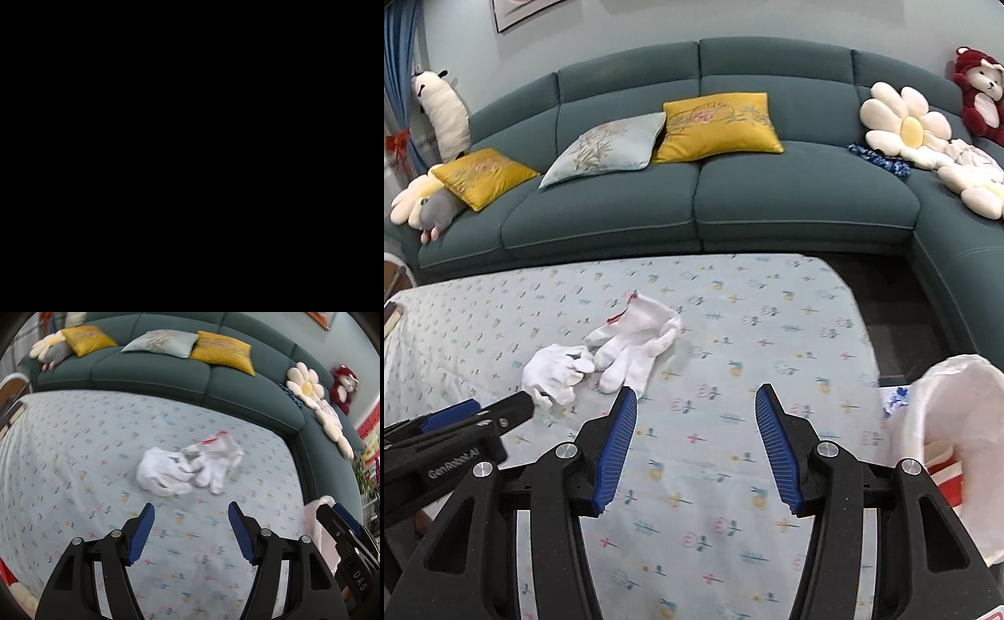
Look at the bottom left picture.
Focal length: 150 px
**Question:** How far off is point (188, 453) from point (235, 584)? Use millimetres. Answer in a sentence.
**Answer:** They're about 256 millimeters apart.

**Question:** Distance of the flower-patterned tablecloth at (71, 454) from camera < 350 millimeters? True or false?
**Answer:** true

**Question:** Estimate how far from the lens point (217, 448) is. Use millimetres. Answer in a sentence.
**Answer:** I'd say 280 millimeters.

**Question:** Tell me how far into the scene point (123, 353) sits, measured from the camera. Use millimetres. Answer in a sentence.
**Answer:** It's about 630 millimeters away.

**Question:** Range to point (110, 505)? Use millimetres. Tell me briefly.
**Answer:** Somewhere near 205 millimeters.

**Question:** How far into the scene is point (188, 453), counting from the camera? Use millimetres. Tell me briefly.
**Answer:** Looks like 277 millimeters.

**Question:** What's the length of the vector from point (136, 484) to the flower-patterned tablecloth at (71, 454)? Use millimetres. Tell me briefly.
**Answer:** Looks like 166 millimeters.

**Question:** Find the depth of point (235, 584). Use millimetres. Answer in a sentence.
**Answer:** The depth is 175 millimeters.

